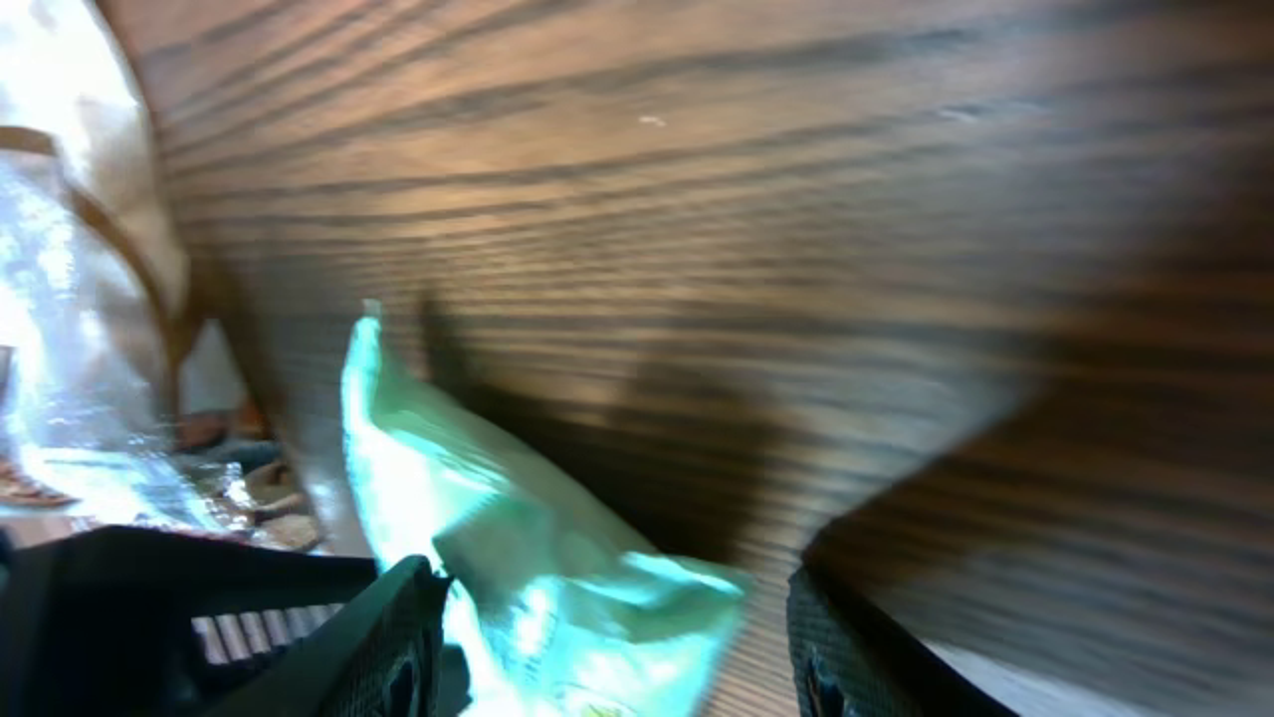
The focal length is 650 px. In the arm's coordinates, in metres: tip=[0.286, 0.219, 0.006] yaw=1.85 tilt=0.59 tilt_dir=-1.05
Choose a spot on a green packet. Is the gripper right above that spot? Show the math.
Green packet: at (590, 620)
Spot straight below the gripper: (630, 592)
Gap right in the picture ≈ -0.003 m
Gap up in the picture ≈ -0.002 m
Picture right, in the arm's axes = (cos(yaw), sin(yaw)) = (cos(1.85), sin(1.85)) = (-0.276, 0.961)
Picture up, in the arm's axes = (-sin(yaw), cos(yaw)) = (-0.961, -0.276)
Move = gap right × picture right + gap up × picture up = -0.003 × (-0.276, 0.961) + (-0.002) × (-0.961, -0.276) = (0.003, -0.002) m
Goal = tip + move = (0.286, 0.219) + (0.003, -0.002) = (0.289, 0.217) m
Length of the move = √(0.003² + (-0.002)²) = 0.004 m
Lined up (within 0.02 m)? 0.004 < 0.02, so yes
